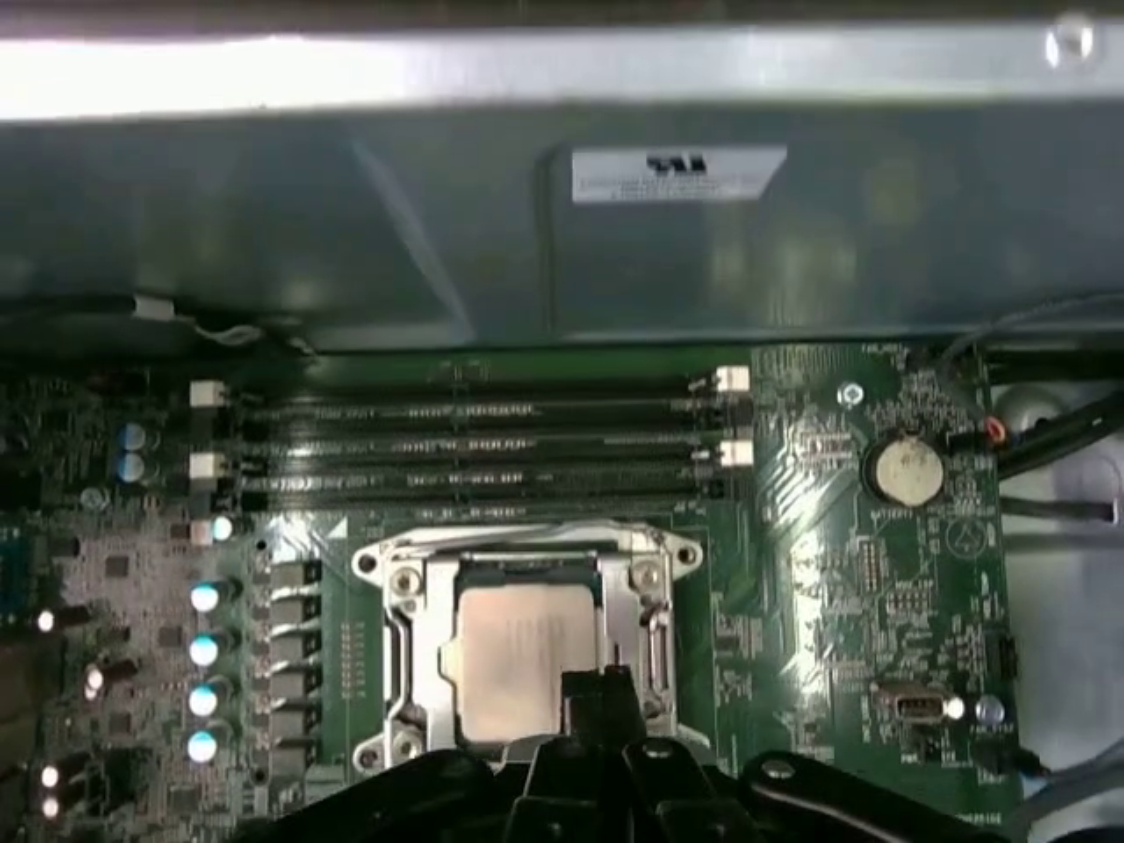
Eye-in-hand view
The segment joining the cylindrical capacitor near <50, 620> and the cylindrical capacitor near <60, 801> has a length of 5 cm.
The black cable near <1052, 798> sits 18 cm from the camera.
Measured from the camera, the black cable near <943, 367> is 21 cm away.
